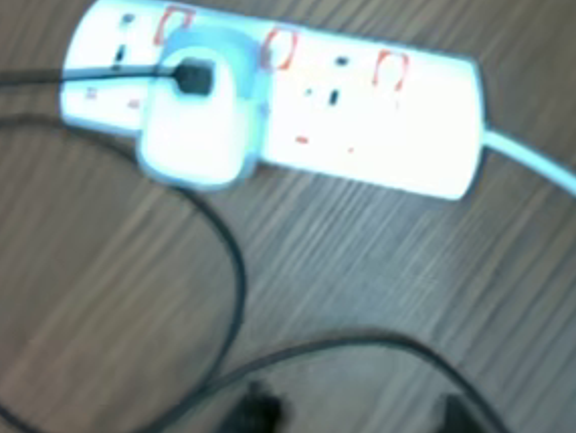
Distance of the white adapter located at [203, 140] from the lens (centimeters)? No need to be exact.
About 29 cm.
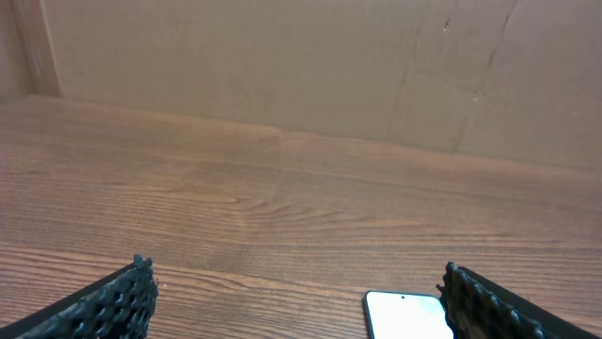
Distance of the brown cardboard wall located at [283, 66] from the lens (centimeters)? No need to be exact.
About 57 cm.
